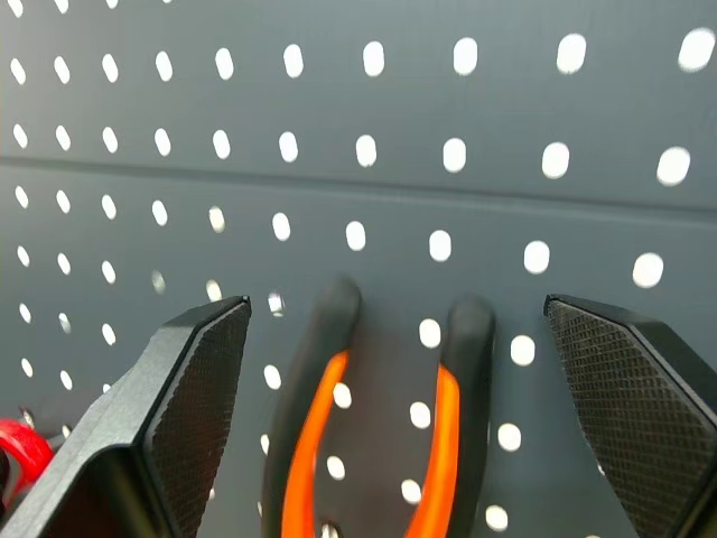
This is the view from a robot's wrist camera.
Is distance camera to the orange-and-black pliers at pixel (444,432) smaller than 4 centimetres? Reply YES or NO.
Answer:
NO
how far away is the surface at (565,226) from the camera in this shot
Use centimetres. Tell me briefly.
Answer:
The surface at (565,226) is at a depth of 10.3 centimetres.
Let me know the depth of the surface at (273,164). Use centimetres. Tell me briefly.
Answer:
The camera is separated from the surface at (273,164) by 12.5 centimetres.
